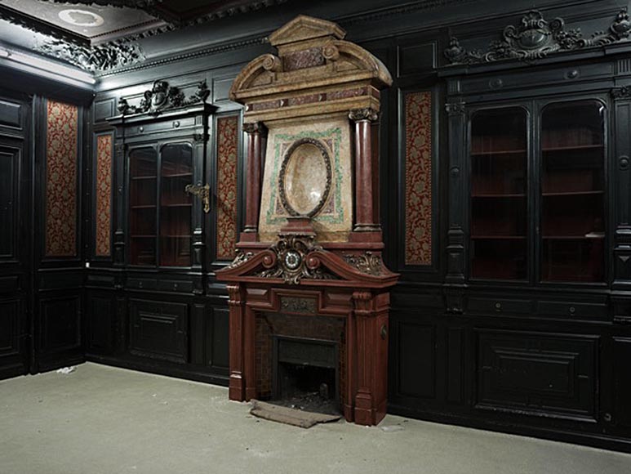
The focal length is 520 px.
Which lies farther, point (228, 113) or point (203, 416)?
point (228, 113)

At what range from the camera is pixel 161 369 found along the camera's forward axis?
5.41 metres

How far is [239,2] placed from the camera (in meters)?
4.62

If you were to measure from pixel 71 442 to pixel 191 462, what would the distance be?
94cm

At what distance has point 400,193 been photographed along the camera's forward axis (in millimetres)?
4242

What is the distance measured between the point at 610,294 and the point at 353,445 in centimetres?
202

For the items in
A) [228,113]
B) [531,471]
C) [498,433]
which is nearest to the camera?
[531,471]

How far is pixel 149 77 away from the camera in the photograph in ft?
18.5

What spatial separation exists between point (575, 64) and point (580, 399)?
7.68 feet

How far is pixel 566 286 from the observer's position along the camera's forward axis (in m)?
3.69

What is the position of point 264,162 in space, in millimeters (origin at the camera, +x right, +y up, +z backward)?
(-443, 654, -4574)

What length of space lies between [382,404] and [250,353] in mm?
1191

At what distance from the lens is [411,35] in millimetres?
4230

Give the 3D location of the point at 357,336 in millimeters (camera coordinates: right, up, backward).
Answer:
(323, -756, -3980)

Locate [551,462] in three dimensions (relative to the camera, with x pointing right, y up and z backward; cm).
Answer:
(151, -144, -334)

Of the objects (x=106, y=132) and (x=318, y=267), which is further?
(x=106, y=132)

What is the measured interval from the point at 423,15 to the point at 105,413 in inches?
160

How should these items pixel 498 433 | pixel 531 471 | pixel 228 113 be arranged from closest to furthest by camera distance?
pixel 531 471
pixel 498 433
pixel 228 113

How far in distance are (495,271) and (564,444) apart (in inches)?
50.3

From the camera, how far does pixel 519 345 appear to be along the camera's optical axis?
383cm

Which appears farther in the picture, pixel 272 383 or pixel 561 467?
pixel 272 383

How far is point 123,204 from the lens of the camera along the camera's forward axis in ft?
19.0

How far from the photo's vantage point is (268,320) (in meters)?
4.49
